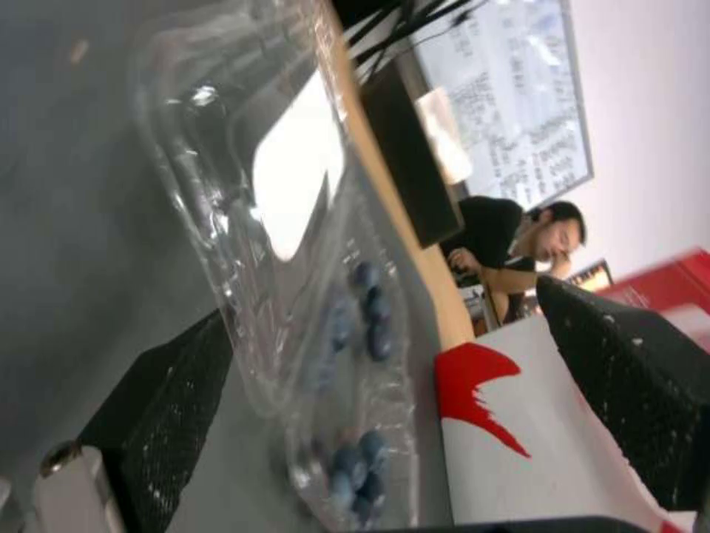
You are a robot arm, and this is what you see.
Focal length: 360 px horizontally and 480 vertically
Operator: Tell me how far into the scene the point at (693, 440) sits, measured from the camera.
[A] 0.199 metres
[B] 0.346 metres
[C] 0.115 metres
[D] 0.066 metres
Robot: D
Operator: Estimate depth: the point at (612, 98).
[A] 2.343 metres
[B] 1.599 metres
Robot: A
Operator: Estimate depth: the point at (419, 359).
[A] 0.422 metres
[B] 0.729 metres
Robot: A
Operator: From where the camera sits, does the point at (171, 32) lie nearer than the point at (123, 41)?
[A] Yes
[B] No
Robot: B
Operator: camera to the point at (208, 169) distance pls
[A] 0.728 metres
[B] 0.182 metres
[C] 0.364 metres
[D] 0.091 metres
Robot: B
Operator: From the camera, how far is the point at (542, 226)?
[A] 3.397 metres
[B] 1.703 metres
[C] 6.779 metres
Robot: B
